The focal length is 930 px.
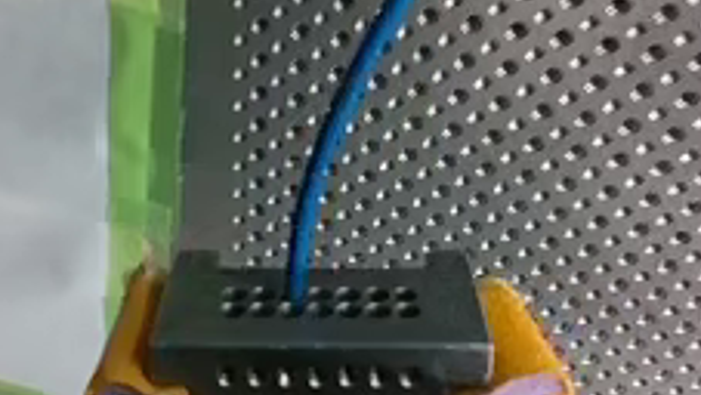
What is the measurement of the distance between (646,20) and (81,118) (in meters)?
0.300

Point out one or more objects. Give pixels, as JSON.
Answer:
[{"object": "blue cable", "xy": [375, 44]}, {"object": "black connector", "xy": [319, 322]}]

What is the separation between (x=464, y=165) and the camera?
477 millimetres

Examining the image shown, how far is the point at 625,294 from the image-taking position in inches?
20.10

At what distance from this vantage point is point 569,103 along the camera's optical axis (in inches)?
17.49

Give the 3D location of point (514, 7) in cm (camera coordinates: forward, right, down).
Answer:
(41.9, 7.3, -8.5)

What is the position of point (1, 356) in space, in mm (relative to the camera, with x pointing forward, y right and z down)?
(676, -256, 117)

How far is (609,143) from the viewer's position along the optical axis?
453 millimetres

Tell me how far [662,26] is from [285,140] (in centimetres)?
19.3

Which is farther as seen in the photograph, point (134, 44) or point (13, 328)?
point (13, 328)

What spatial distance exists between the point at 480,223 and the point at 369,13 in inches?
5.24

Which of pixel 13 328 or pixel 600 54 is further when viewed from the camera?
pixel 13 328

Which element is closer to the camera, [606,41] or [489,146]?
[606,41]

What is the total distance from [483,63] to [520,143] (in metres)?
0.048

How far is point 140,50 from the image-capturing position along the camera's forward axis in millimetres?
474

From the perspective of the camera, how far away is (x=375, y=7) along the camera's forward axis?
0.432 meters

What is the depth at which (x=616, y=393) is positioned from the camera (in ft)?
1.835

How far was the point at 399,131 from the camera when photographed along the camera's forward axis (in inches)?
18.61
